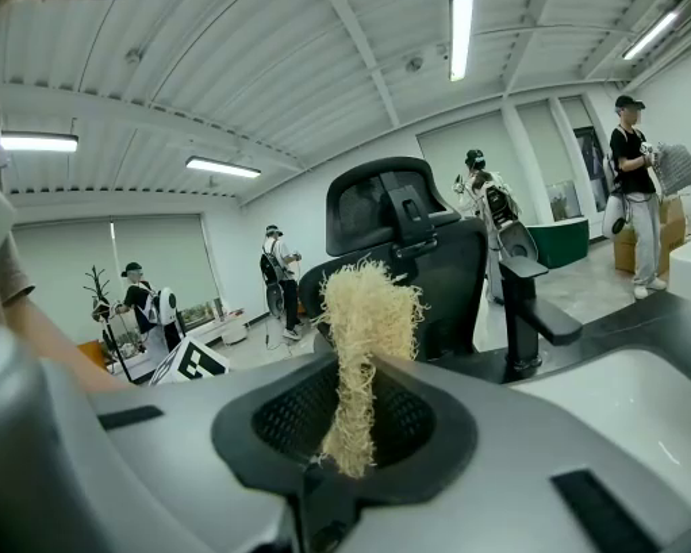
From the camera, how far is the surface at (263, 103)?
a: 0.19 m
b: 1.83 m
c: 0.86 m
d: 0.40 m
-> b
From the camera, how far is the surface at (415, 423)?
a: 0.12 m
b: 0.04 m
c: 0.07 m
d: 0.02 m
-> c
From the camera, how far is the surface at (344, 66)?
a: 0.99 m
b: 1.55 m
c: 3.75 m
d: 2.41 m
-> b
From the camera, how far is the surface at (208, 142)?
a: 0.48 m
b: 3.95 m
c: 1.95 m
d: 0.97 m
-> c
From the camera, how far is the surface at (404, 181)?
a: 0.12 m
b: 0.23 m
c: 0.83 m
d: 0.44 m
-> d
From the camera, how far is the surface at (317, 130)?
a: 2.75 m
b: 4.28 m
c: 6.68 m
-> a
